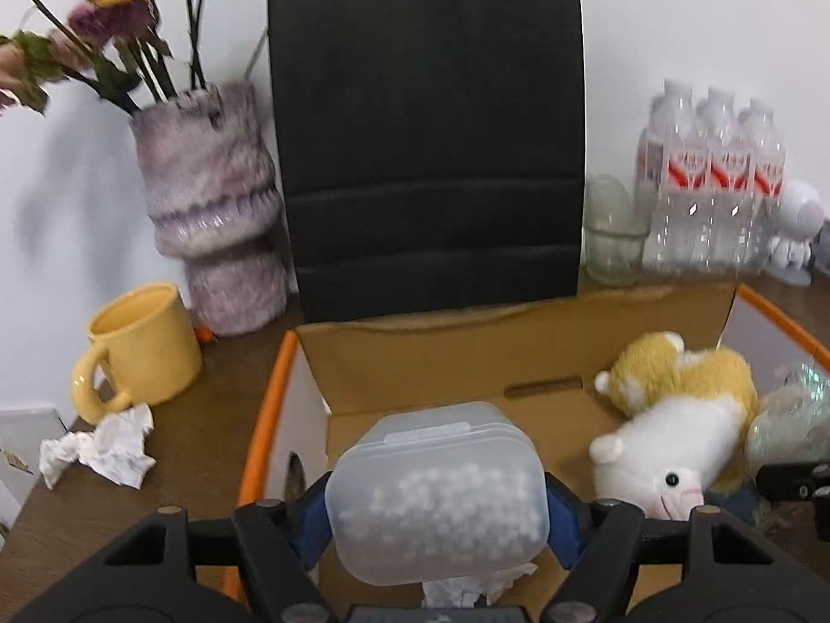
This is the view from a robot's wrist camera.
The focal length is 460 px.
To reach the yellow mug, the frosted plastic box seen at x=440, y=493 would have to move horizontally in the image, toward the left.
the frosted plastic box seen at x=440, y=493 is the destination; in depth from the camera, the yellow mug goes closer
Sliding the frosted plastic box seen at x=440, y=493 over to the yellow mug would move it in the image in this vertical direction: up.
